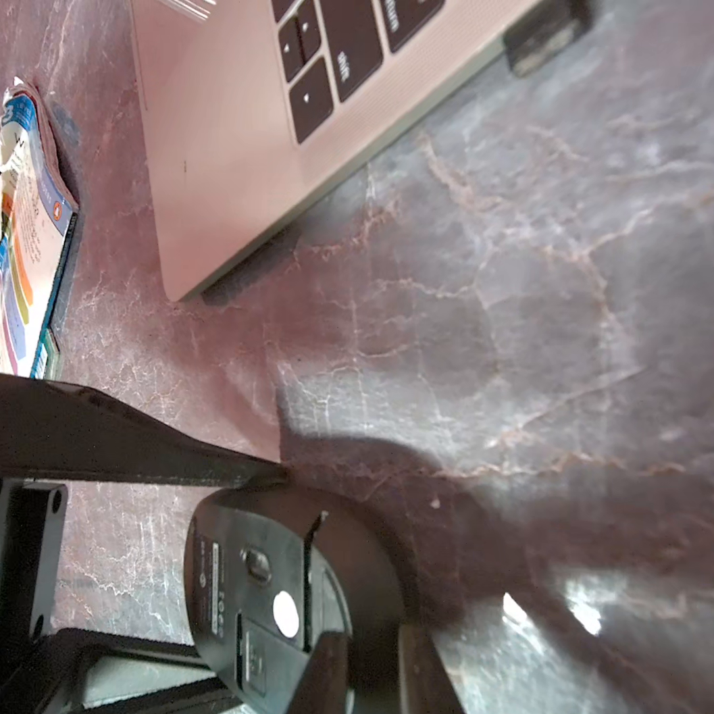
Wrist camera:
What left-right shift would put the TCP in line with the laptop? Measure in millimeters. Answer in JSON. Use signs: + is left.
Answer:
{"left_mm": 29}
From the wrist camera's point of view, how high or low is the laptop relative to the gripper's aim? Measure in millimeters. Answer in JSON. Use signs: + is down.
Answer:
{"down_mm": -105}
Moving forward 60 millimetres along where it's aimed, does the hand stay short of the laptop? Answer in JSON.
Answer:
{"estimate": true}
